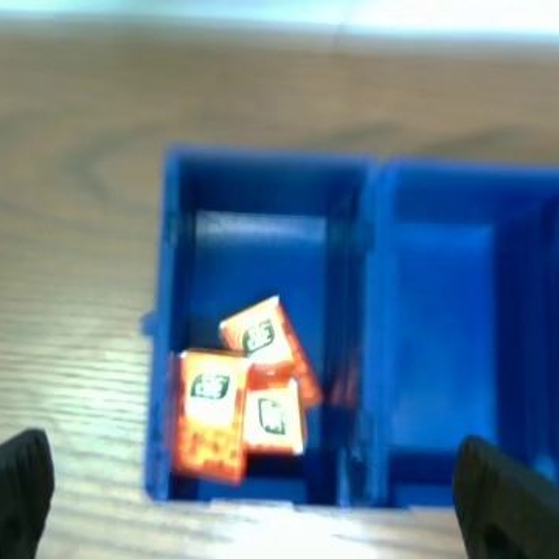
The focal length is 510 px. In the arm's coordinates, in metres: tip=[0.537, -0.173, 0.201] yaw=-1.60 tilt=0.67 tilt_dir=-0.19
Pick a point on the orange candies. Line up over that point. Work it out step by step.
Orange candies: pixel (253, 407)
Spot straight below the gripper: (222, 413)
Offset right in the image: about 0.017 m
Offset up in the image: about 0.002 m
Image right, in the arm's axes = (cos(yaw), sin(yaw)) = (cos(-1.60), sin(-1.60)) = (-0.029, -1.000)
Image up, in the arm's axes = (-sin(yaw), cos(yaw)) = (1.000, -0.029)
Move = offset right * image right + offset up * image up = 0.017 * (-0.029, -1.000) + 0.002 * (1.000, -0.029) = (0.002, -0.017) m
Target = tip + move = (0.537, -0.173) + (0.002, -0.017) = (0.539, -0.190) m
Length of the move = sqrt(0.002^2 + (-0.017)^2) = 0.017 m
Already lined up (within 0.02 m)? 0.017 < 0.02, so yes
